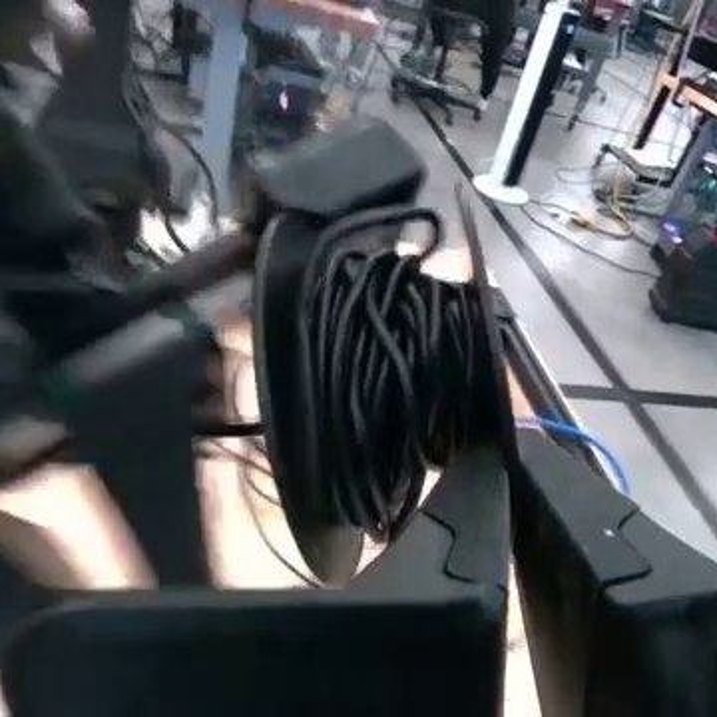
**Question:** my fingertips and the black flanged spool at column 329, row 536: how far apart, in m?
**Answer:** 0.037 metres.

